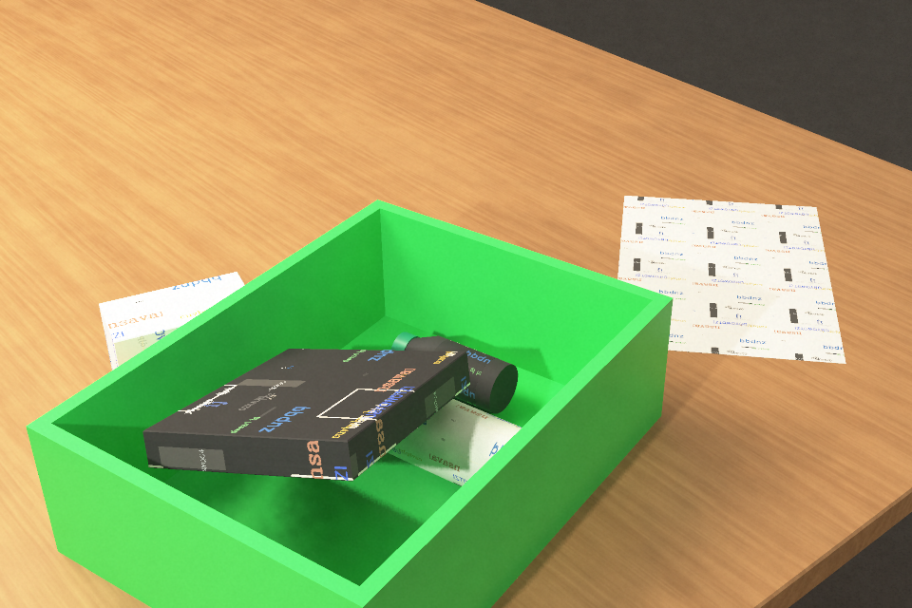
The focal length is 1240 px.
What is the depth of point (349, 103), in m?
1.616
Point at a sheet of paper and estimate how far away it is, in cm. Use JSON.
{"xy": [734, 275], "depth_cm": 124.8}
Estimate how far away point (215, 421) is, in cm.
86.2
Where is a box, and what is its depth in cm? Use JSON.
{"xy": [310, 413], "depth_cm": 85.6}
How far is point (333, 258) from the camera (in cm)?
109.1
